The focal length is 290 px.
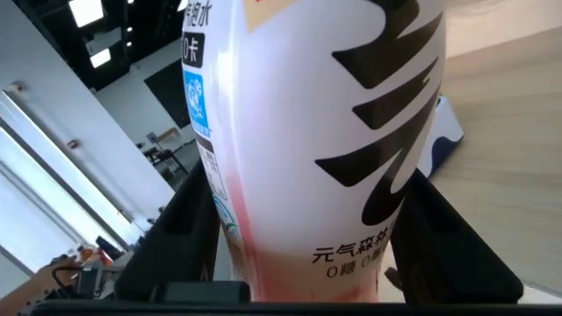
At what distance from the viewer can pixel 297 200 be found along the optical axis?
6.8cm

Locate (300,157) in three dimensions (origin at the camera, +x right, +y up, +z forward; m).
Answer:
(0.004, 0.000, 0.063)

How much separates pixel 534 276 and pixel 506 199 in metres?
0.083

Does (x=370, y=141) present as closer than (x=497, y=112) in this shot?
Yes

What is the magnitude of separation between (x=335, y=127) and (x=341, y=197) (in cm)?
1.8

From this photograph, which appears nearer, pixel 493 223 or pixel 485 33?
pixel 493 223

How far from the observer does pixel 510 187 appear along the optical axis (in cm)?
27.6

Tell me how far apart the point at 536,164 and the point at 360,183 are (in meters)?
0.315

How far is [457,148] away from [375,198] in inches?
14.35

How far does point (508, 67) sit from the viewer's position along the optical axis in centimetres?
46.3

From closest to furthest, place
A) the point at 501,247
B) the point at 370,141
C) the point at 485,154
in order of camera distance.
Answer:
the point at 370,141, the point at 501,247, the point at 485,154

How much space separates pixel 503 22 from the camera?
1.775ft

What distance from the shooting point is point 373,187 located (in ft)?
0.231

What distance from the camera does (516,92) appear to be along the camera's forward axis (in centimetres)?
39.4

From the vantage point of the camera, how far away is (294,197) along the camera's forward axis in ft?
0.223

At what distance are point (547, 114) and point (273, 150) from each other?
16.01 inches

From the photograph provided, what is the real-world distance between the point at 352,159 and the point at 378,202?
0.017 meters

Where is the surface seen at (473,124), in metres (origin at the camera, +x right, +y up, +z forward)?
(0.266, 0.045, 0.395)

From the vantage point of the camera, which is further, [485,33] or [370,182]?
[485,33]

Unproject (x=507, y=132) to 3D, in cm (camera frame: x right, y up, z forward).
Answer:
(27.0, 2.8, 34.1)

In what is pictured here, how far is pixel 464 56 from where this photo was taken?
2.005 ft

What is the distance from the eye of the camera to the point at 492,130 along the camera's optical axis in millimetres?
362

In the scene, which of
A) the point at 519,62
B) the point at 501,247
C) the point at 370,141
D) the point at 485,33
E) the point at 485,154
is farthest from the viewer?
the point at 485,33
